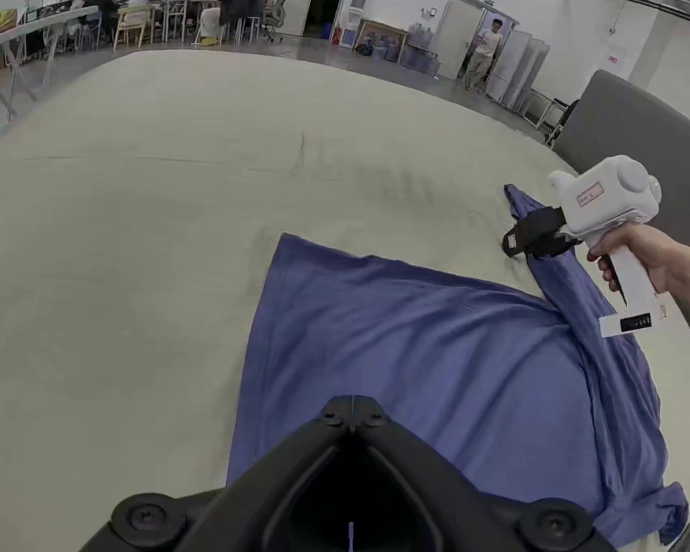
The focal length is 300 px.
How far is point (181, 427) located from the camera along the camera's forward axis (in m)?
0.163

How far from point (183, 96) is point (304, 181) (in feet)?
1.382

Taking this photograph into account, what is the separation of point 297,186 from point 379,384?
0.259 meters

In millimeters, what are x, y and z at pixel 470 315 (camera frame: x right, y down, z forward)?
(127, 40, 283)

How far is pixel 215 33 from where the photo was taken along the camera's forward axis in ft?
9.925

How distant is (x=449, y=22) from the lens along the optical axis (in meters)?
4.648

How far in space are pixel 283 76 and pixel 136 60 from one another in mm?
599

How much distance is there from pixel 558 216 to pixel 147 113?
70.2 cm

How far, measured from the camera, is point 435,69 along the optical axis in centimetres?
496.5

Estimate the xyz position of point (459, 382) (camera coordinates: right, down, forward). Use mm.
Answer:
(97, 92, 231)

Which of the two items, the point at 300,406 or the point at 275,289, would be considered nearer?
the point at 300,406

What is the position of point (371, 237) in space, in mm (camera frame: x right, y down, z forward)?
(30, -44, 331)

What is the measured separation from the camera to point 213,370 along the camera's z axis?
19.6 cm

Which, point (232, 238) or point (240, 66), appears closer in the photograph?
point (232, 238)

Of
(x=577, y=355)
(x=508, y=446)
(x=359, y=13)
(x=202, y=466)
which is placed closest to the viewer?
(x=202, y=466)

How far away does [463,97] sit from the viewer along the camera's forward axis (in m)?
4.589

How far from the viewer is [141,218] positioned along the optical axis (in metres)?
0.267

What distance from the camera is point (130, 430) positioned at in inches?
5.87

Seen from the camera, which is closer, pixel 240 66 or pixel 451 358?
pixel 451 358

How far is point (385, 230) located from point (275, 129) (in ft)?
0.924

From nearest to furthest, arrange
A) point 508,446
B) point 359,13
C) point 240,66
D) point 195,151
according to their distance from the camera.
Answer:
point 508,446 < point 195,151 < point 240,66 < point 359,13

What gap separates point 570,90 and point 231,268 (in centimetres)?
903.0

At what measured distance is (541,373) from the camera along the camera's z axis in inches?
9.91
